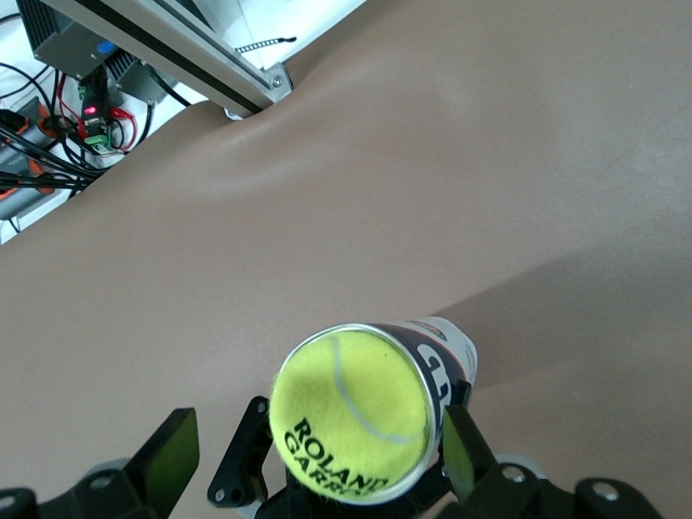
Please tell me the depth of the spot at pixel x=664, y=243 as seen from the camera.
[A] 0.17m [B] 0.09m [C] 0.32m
C
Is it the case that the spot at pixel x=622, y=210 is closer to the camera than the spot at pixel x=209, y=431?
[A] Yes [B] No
A
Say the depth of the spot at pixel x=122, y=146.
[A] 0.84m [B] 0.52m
B
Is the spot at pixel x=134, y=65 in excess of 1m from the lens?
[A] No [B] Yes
A
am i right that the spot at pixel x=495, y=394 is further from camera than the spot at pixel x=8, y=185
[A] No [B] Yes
A
